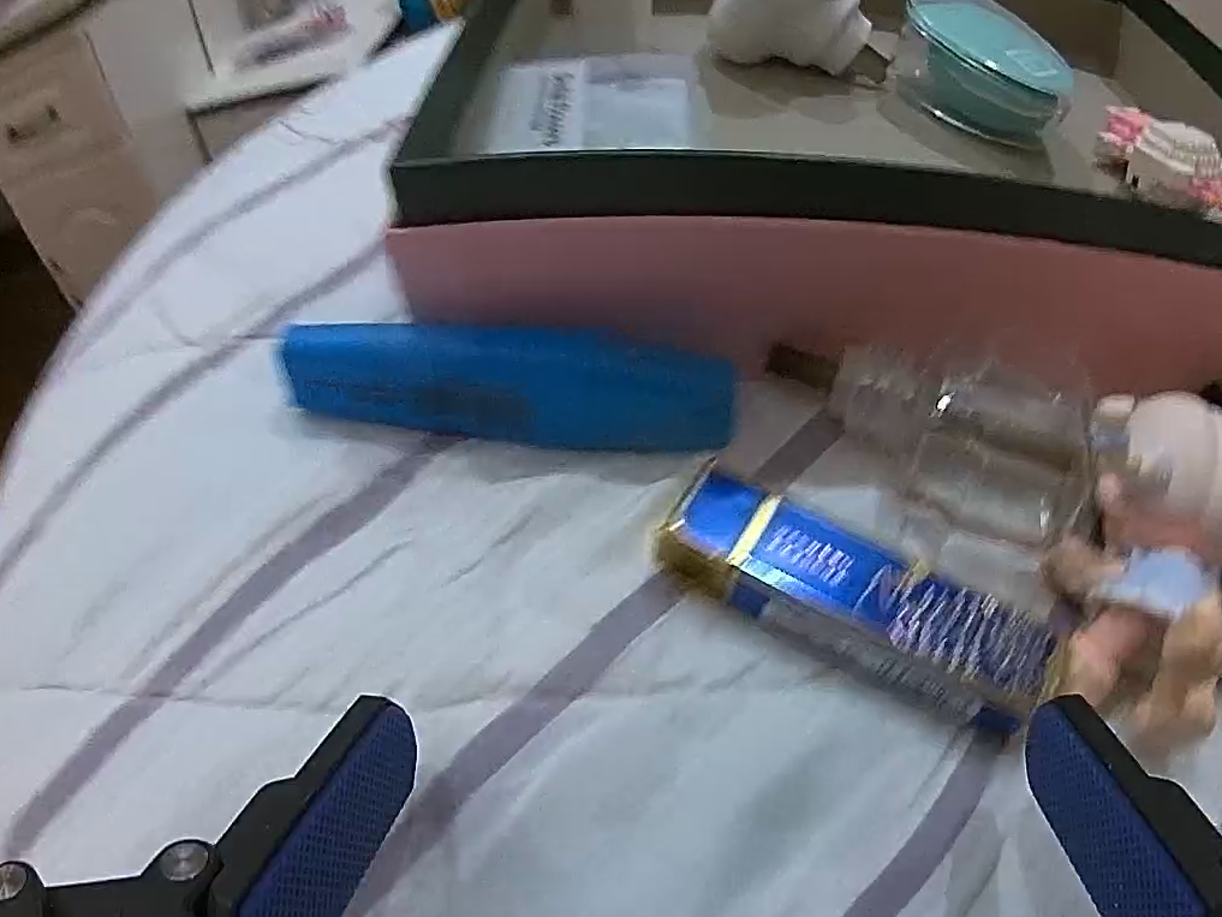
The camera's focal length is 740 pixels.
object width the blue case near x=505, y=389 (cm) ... 2.5
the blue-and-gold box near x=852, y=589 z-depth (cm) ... 13.0
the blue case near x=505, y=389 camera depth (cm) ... 14.6
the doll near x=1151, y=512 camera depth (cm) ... 13.4
